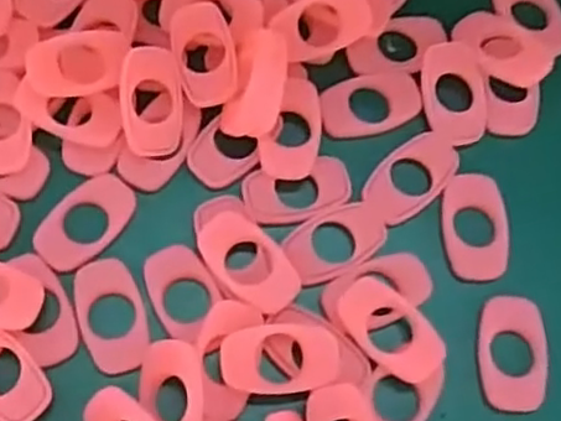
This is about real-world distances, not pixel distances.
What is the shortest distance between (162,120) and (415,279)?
0.288 ft

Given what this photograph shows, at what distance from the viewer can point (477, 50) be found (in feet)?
0.877

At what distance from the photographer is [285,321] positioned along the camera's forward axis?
234 millimetres

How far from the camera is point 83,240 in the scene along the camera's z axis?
0.773ft

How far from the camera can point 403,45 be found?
0.893 feet

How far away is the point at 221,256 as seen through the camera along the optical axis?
235 millimetres

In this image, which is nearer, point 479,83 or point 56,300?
point 56,300

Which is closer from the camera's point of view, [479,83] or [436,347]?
[436,347]

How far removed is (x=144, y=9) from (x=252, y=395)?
0.407 feet

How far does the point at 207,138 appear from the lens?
0.817 feet

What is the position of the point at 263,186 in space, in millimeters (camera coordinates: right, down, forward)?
(-5, -7, 247)

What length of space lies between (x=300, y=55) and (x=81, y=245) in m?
0.090

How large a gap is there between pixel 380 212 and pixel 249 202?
0.039 meters

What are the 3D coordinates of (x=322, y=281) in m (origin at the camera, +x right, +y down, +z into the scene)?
(0.012, 0.021, 0.240)

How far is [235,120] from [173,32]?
33 mm

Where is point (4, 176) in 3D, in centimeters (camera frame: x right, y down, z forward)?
(-8.1, -1.0, 23.7)

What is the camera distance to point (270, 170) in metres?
0.248

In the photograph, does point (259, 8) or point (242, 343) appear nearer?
point (242, 343)

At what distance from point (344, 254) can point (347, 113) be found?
46 millimetres

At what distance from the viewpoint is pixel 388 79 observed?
0.266 meters

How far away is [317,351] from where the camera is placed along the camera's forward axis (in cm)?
22.8
